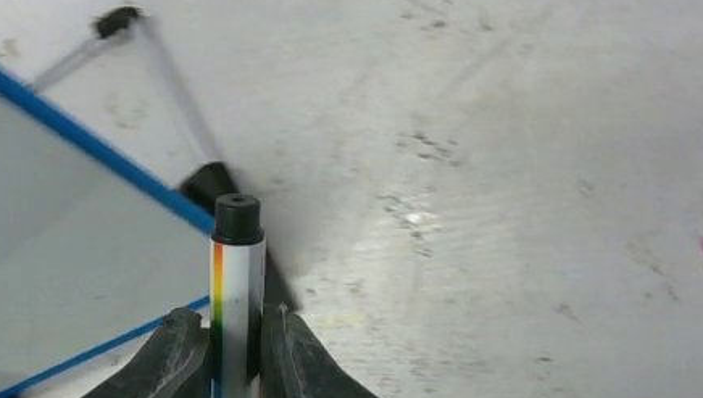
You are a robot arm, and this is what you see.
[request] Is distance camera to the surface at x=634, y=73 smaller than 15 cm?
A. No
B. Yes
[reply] A.
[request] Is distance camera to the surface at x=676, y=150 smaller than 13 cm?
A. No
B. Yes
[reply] A.
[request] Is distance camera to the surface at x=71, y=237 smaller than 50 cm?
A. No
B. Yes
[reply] B.
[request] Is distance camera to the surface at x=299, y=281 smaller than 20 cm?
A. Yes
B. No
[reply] B.
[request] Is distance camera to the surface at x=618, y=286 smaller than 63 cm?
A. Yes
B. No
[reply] A.
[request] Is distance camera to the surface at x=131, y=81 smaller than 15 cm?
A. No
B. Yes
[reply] A.
